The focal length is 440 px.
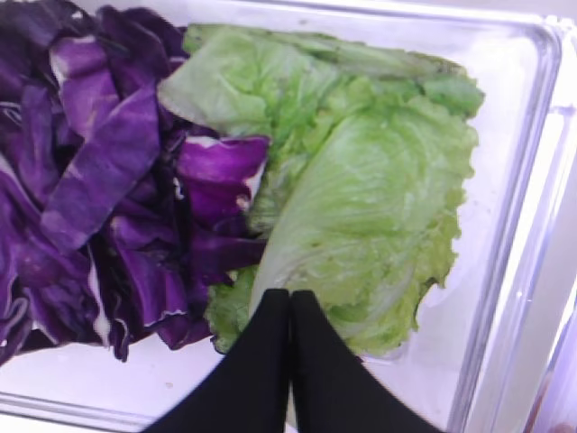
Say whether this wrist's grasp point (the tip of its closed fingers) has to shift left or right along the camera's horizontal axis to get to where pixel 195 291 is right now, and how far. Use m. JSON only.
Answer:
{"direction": "left", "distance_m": 0.035}

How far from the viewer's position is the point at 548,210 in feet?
0.53

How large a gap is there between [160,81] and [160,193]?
38mm

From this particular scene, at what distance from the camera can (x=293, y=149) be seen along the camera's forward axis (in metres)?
0.13

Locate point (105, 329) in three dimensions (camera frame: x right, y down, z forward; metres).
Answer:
(-0.065, 0.045, 0.156)

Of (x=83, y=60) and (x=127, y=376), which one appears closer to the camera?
(x=83, y=60)

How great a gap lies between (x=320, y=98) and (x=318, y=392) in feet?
0.27

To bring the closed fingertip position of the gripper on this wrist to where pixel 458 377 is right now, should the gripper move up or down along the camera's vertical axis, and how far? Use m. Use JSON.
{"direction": "down", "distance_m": 0.040}

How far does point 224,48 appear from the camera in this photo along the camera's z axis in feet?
0.41

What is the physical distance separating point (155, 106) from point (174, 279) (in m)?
0.06

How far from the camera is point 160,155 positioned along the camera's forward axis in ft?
0.49

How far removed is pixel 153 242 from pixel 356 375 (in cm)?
9.7

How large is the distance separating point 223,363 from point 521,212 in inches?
5.14

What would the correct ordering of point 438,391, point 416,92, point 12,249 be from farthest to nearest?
1. point 438,391
2. point 12,249
3. point 416,92

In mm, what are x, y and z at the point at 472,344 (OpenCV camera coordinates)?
(74, 57, 181)

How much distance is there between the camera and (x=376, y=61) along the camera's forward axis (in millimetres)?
130

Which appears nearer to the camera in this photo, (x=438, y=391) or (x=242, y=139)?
(x=242, y=139)

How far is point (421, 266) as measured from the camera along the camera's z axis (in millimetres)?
154

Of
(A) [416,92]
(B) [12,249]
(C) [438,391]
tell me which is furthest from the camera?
(C) [438,391]

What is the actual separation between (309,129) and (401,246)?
0.05 metres

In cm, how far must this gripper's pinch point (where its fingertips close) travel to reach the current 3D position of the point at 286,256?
2.3

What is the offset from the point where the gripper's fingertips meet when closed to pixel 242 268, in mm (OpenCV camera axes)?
(-17, -10, 33)

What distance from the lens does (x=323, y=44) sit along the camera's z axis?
129 millimetres

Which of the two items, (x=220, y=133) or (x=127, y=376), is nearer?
(x=220, y=133)

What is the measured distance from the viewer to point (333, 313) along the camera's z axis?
0.514 feet

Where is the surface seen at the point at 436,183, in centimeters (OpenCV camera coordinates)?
(4.4, -0.6, 13.4)

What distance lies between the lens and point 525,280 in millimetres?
172
